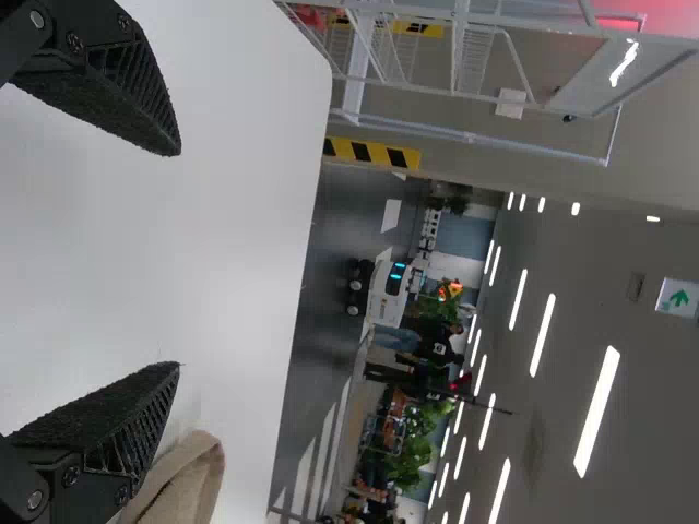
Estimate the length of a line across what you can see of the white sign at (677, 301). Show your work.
Actual size: about 22.0 cm
Edge pixels: (675, 314), (682, 281)
Size in pixels = sqrt((682 - 675)^2 + (314 - 281)^2) = 34 px
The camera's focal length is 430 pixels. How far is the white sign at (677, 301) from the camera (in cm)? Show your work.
Distance = focal length * actual size / size in pixels = 430 * 22.0 / 34 = 278.2 cm
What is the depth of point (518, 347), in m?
7.250
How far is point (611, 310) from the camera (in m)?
4.127
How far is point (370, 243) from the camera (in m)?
6.132
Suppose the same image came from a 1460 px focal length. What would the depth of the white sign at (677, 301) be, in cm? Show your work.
Distance = focal length * actual size / size in pixels = 1460 * 22.0 / 34 = 944.7 cm
